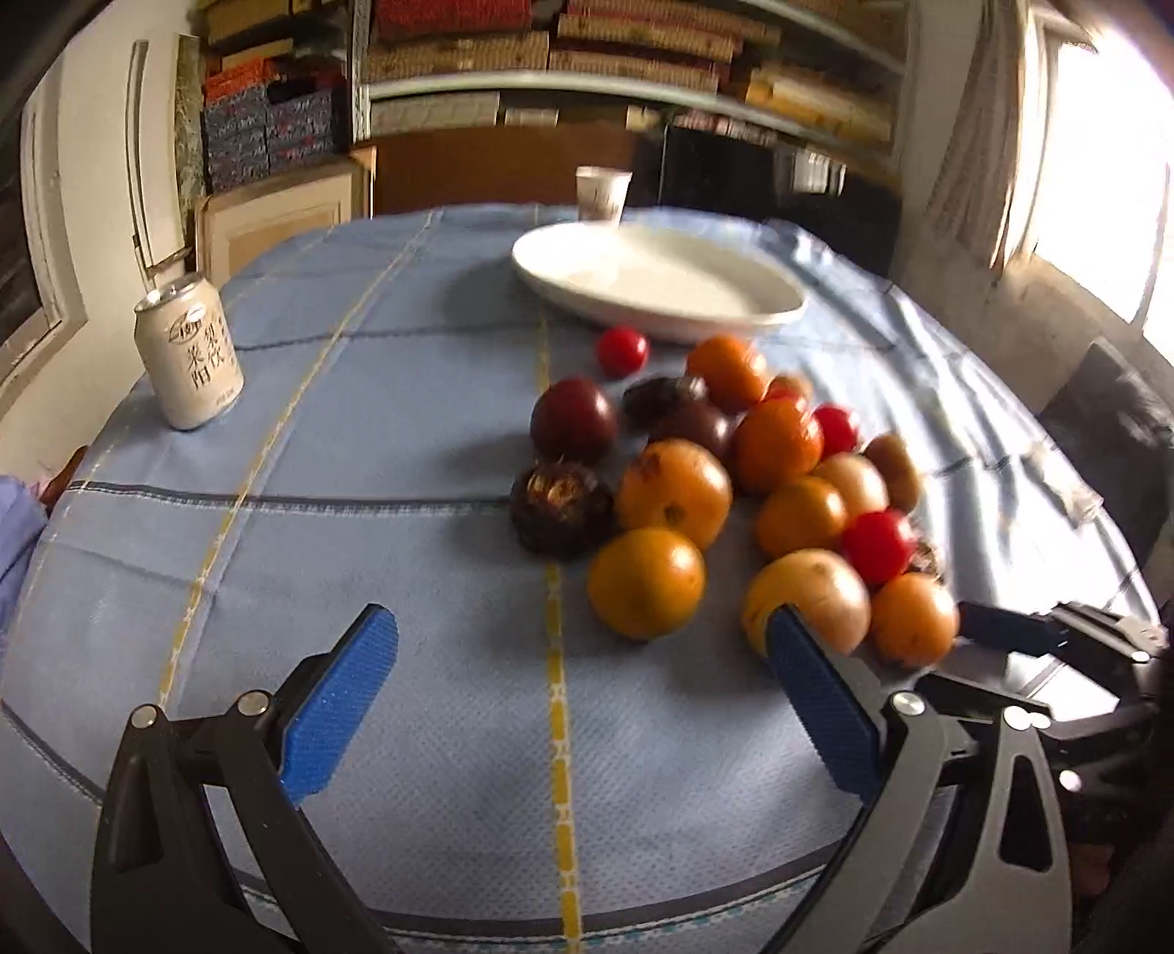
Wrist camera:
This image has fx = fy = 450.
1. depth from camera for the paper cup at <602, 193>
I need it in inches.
19.4 in
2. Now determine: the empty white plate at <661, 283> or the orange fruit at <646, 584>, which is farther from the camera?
the empty white plate
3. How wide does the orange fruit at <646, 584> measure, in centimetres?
4.0 cm
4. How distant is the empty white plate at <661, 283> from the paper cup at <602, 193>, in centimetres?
21.0 cm
